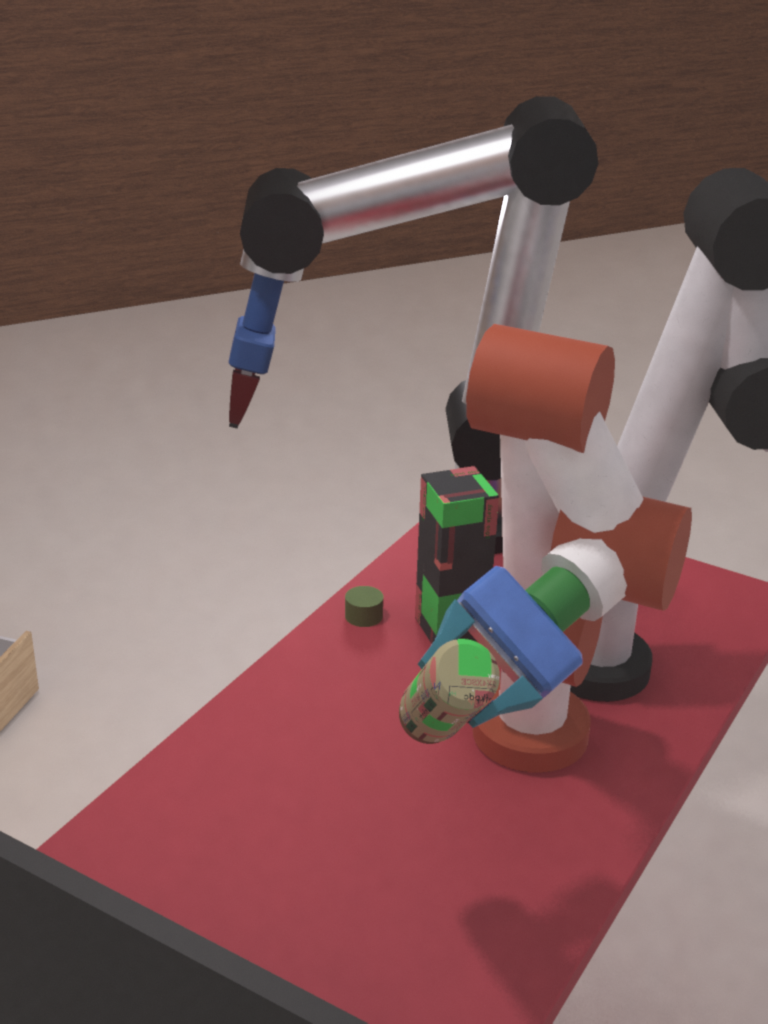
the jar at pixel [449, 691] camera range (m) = 1.1
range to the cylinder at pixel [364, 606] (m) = 1.7
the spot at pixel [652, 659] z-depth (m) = 1.6
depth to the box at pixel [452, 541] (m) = 1.6
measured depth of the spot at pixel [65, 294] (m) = 4.3
